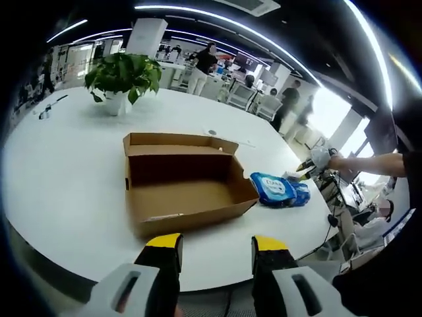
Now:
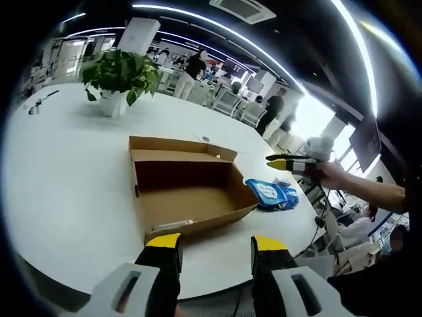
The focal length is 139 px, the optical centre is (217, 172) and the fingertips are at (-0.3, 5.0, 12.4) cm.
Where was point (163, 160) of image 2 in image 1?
[155, 154]
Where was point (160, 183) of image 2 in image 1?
[156, 177]
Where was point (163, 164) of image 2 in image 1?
[157, 158]
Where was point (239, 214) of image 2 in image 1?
[237, 208]
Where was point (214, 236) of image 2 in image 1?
[212, 231]
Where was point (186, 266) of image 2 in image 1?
[186, 264]
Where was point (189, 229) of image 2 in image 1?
[180, 222]
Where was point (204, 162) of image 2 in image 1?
[203, 155]
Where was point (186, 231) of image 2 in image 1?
[176, 223]
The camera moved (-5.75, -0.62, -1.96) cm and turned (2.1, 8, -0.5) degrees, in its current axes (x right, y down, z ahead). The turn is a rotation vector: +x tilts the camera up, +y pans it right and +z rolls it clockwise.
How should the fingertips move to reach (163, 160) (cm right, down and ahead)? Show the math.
In image 1: (155, 154)
Lens distortion: small
Without the rotation = (155, 154) rotated by (-2.1, -8, 0.5) degrees = (131, 157)
Shift in x = 131 - 163 = -32 px
Pixels from centre = 131 - 217 = -86 px
Depth = (focal length · move right - pixels from centre · move ahead) / shift = (139 · (-5.75) - (-86) · (-1.96)) / (-32) = (-799.25 - 168.56) / (-32) = -967.81 / (-32) = 30.2 cm
Right of the camera ≈ -12.5 cm
Down from the camera ≈ -2.6 cm
From the fingertips = (right, down, depth) - fingertips = (-12.5, -2.6, 30.2) - (-0.3, 5.0, 12.4) = (-12.2, -7.6, 17.8) cm
Between the fingers? no
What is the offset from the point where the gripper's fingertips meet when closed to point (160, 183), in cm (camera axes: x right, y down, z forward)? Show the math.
In image 1: (156, 177)
Lens distortion: small
Without the rotation = (156, 177) rotated by (-2.1, -8, 0.5) degrees = (131, 182)
Shift in x = 131 - 160 = -29 px
Pixels from centre = 131 - 217 = -86 px
Depth = (focal length · move right - pixels from centre · move ahead) / shift = (139 · (-5.75) - (-86) · (-1.96)) / (-29) = (-799.25 - 168.56) / (-29) = -967.81 / (-29) = 33.4 cm
Right of the camera ≈ -14.5 cm
Down from the camera ≈ 2.8 cm
From the fingertips = (right, down, depth) - fingertips = (-14.5, 2.8, 33.4) - (-0.3, 5.0, 12.4) = (-14.2, -2.2, 21.0) cm
Between the fingers? no
